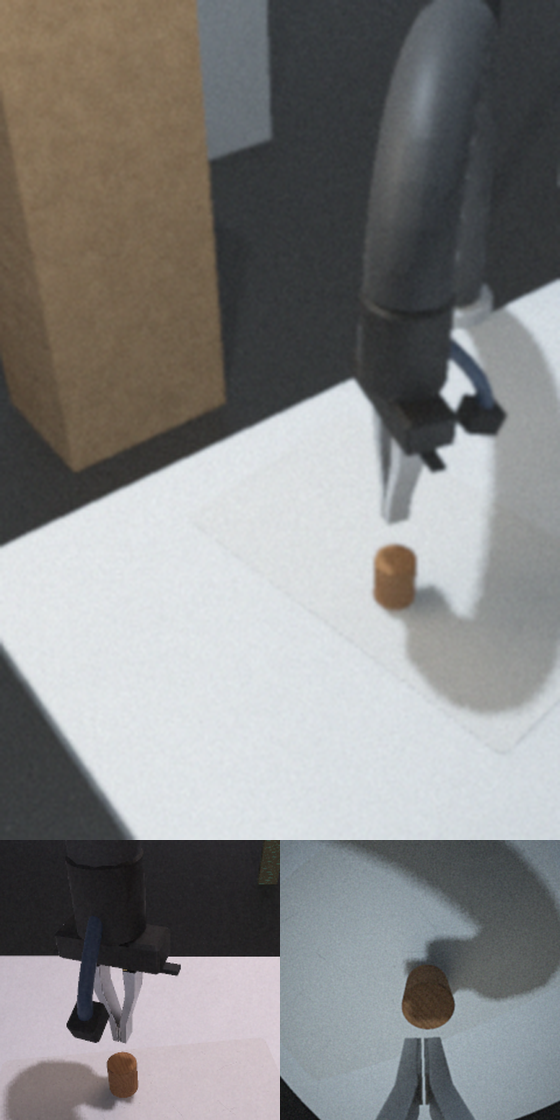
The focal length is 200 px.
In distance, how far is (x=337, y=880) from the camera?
15.0cm

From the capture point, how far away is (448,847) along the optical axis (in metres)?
0.140

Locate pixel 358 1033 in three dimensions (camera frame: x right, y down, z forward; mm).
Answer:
(-66, 57, 200)

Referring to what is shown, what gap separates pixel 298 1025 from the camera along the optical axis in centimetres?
19.9

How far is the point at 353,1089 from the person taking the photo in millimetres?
235

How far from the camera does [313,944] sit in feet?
0.552

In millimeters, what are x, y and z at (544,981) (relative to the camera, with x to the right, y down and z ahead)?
(130, 1, 178)

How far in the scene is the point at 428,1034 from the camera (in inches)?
7.81

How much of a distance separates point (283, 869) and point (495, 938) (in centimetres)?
21.8

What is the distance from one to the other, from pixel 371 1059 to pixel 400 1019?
0.068 meters

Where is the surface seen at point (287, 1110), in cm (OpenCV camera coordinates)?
(-168.6, 162.2, 170.4)

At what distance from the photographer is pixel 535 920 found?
158mm

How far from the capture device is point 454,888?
0.500ft

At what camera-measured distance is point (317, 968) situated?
0.578 ft
